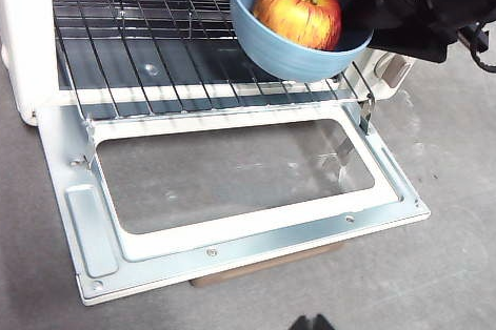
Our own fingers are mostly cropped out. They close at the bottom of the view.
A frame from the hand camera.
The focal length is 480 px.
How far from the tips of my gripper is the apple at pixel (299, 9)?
About 30.0 centimetres
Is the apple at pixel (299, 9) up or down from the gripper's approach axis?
Up
